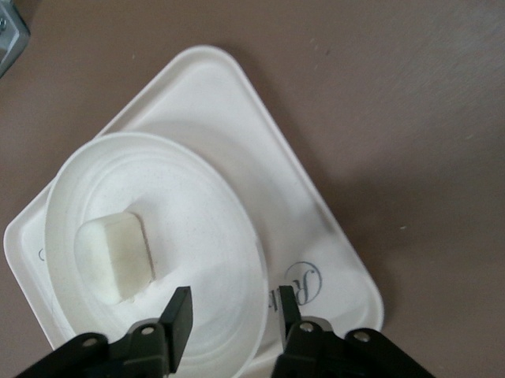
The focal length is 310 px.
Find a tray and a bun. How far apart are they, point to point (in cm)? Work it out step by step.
Tray: pixel (316, 221), depth ≈ 19.2 cm
Bun: pixel (114, 255), depth ≈ 20.8 cm
Offset across the image ≈ 13.7 cm
Depth offset = 20.8 - 19.2 = 1.6 cm
Distance = √(offset across the image² + depth offset²) = √(13.7² + 1.6²) = 13.8 cm
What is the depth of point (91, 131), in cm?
25.2
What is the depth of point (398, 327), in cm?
18.7
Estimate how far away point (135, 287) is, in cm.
22.1
